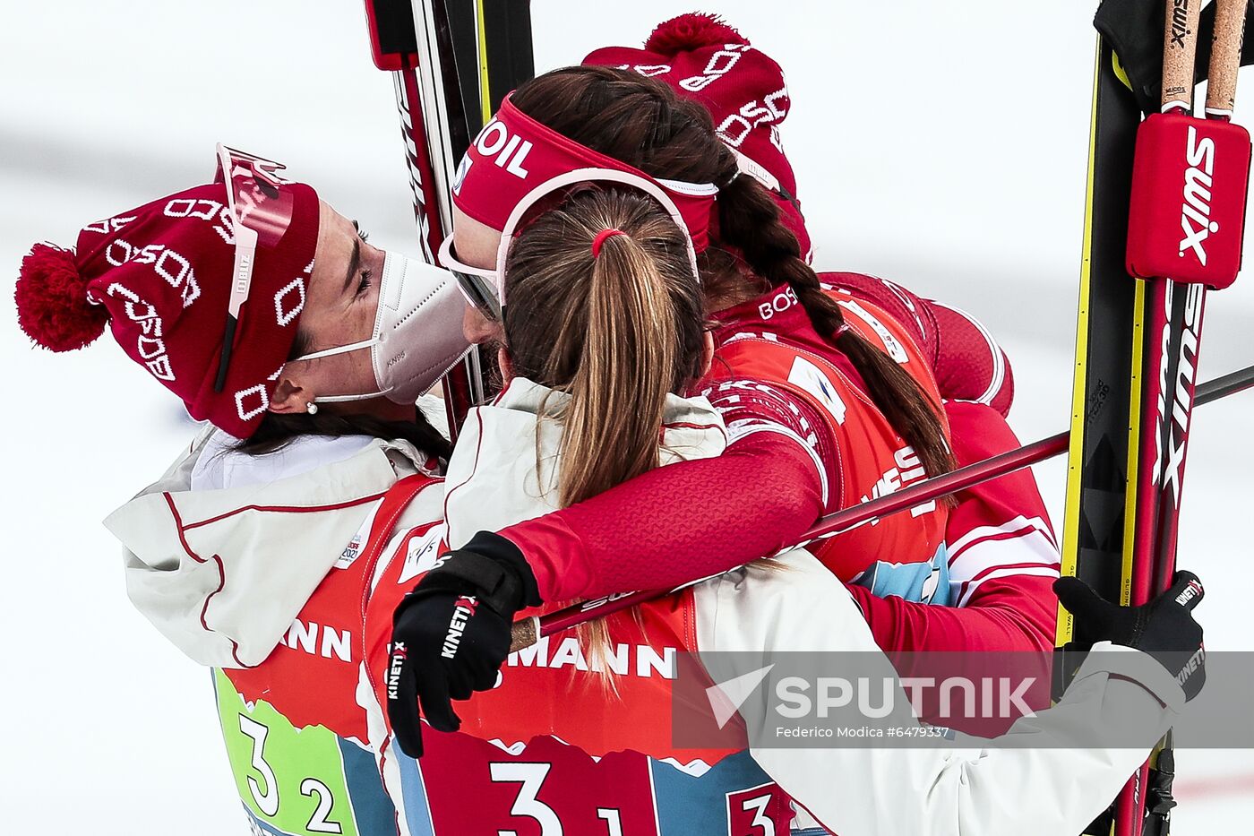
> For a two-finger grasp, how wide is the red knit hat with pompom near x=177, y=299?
Probably around 17.4 cm.
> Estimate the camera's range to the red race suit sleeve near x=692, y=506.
It's about 154.1 cm away.
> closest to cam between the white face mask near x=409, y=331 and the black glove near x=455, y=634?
It's the black glove.
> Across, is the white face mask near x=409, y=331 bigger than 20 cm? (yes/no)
No
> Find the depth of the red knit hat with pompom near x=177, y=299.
The camera is 177.2 cm from the red knit hat with pompom near x=177, y=299.
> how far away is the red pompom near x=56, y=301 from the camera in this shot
Depth: 178.3 cm.
